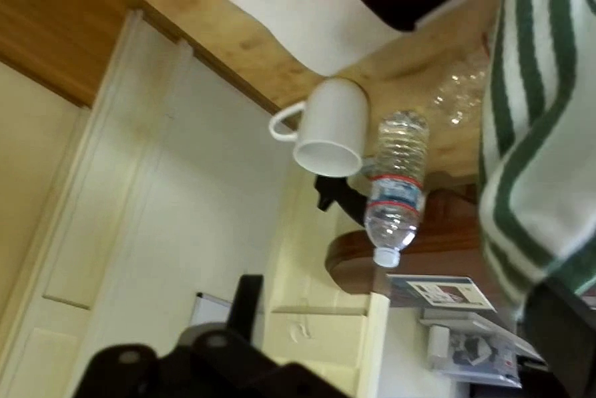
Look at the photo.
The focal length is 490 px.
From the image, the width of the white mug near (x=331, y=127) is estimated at 4.3 in.
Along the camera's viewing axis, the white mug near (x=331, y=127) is 21.5 in out.
